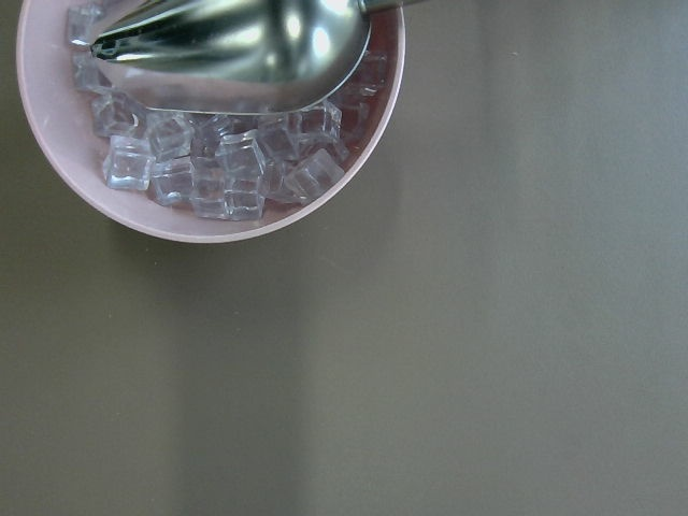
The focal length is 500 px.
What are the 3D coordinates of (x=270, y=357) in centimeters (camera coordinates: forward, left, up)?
(34.7, 5.2, -7.1)

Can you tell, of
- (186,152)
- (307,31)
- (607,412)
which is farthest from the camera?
(607,412)

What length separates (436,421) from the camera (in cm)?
34.1

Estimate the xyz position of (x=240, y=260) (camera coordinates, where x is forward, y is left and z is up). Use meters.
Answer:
(0.349, 0.074, -0.003)

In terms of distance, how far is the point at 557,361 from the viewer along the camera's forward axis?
0.338 m

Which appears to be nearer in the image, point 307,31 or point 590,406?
point 307,31

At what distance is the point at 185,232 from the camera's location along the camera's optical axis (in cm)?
26.1

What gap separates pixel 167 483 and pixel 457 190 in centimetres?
28.8

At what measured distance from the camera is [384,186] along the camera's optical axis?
0.345 meters

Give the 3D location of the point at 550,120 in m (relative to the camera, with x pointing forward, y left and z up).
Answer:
(0.340, -0.141, 0.093)

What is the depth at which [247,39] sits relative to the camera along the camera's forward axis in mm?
243

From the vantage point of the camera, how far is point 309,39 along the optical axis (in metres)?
0.239

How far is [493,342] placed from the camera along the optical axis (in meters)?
0.340

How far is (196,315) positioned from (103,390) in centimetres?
8.5

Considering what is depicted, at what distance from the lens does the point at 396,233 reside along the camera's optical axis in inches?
13.54

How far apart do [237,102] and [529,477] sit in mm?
305

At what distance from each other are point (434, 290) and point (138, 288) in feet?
0.684

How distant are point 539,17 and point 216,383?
1.109 ft

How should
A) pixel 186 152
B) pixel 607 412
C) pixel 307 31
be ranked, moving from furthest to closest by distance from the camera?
pixel 607 412 > pixel 186 152 > pixel 307 31

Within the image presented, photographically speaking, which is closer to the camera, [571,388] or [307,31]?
[307,31]

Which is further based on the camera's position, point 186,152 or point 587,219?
point 587,219

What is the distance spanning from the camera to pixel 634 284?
336 millimetres

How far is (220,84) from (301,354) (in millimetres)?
183
